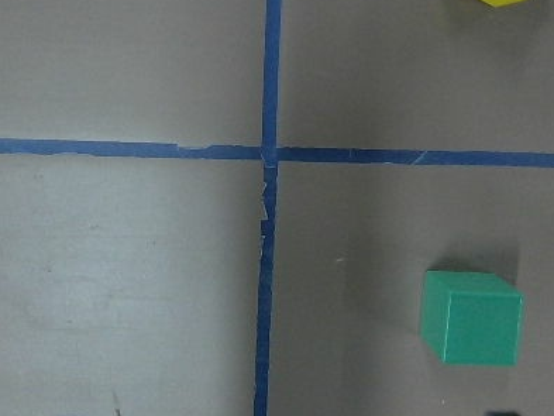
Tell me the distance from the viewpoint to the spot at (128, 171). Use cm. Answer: 44.0 cm.
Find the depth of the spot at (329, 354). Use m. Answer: 0.478 m.
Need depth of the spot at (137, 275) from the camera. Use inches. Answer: 17.9 in.
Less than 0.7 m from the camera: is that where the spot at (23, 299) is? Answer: Yes.
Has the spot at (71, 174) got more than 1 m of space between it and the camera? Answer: No.
